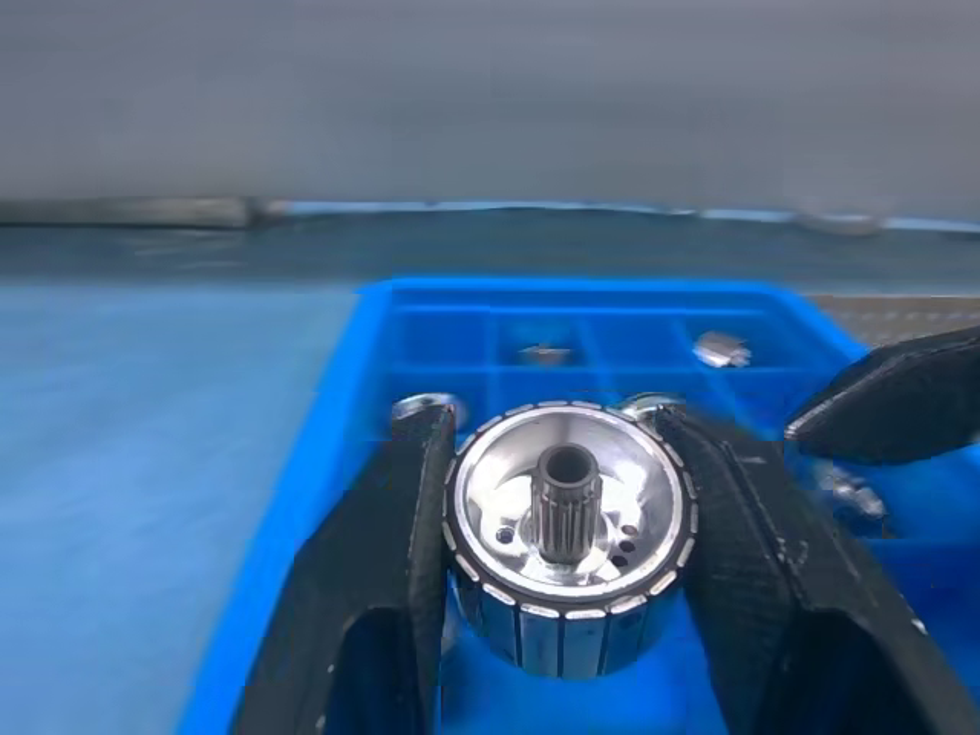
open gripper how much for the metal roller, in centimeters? 3
